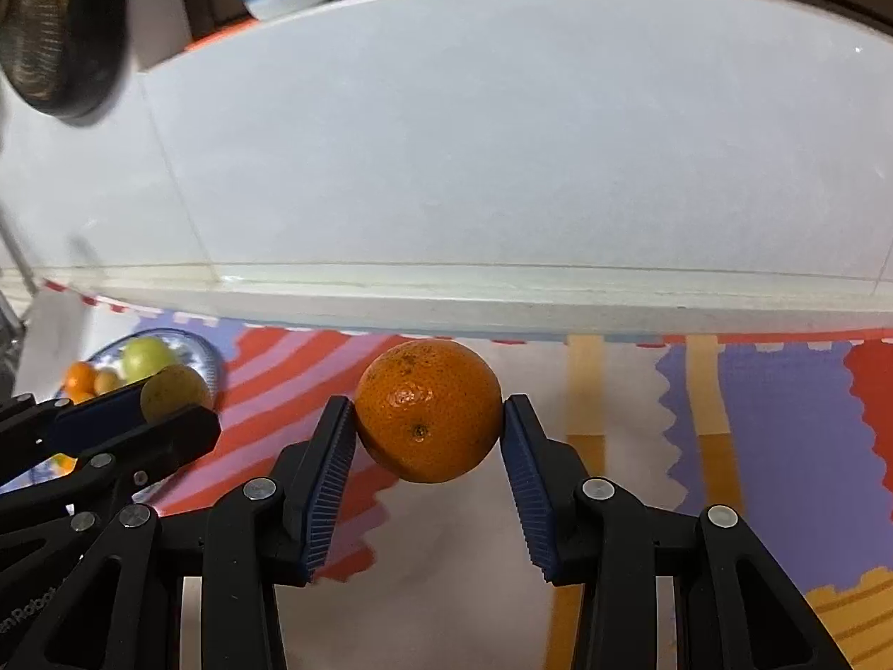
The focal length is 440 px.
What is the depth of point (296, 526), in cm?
7.0
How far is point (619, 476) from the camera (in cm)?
21.9
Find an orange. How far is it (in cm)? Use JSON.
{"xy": [427, 401], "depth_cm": 10.4}
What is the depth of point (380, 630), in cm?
16.9
